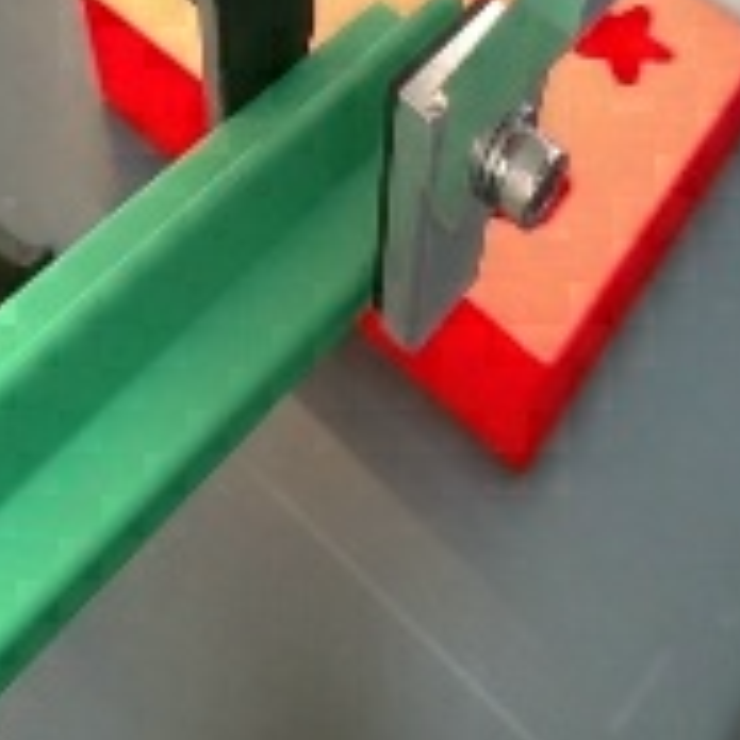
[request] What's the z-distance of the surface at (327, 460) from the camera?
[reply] The surface at (327, 460) sits about 11.6 in away.
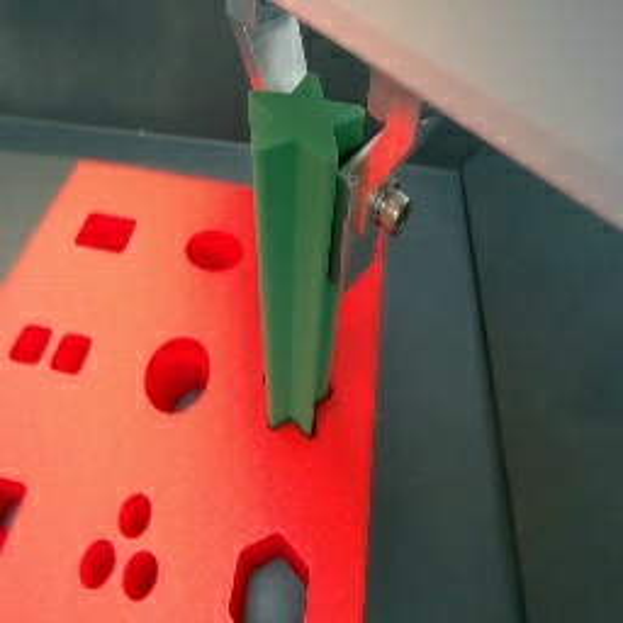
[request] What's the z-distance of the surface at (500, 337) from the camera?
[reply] The surface at (500, 337) sits about 10.3 in away.
